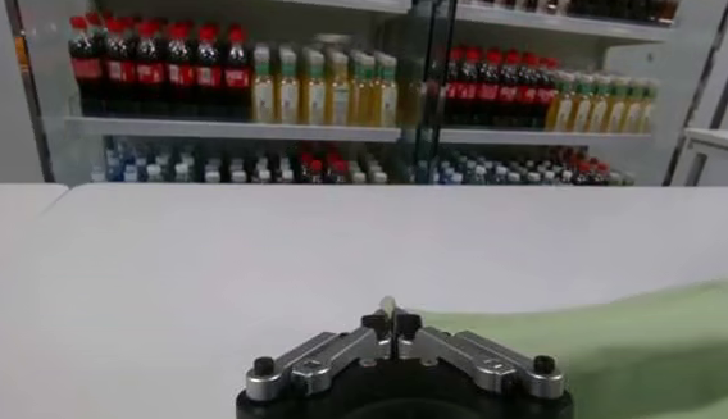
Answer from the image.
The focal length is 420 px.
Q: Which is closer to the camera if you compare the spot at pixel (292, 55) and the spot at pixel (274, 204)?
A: The spot at pixel (274, 204)
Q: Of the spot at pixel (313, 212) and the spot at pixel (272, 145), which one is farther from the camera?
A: The spot at pixel (272, 145)
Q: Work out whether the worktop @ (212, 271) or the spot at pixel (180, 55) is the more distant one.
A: The spot at pixel (180, 55)
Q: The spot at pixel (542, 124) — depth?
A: 145.9 cm
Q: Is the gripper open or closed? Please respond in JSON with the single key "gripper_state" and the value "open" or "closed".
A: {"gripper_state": "closed"}
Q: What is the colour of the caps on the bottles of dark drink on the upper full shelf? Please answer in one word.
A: Red
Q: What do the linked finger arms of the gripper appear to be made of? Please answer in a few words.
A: Silver-coloured metal
